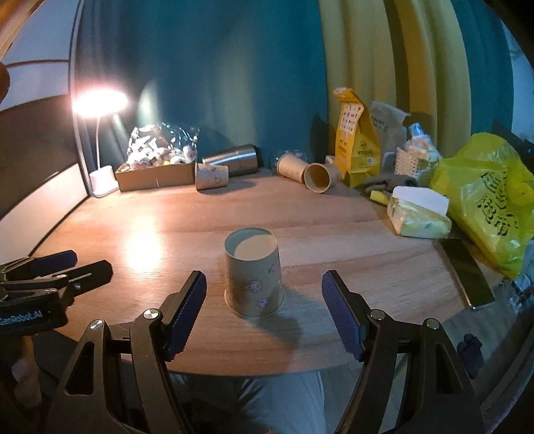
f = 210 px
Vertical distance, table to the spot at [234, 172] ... 0.6 in
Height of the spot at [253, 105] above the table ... 8.1 in
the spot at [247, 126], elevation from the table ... 5.5 in
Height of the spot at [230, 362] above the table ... 0.0 in
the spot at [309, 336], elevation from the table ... 0.0 in
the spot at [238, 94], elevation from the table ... 9.6 in
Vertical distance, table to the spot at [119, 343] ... 5.3 in
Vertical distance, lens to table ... 8.2 in
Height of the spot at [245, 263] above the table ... 3.1 in
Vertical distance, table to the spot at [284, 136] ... 4.0 in
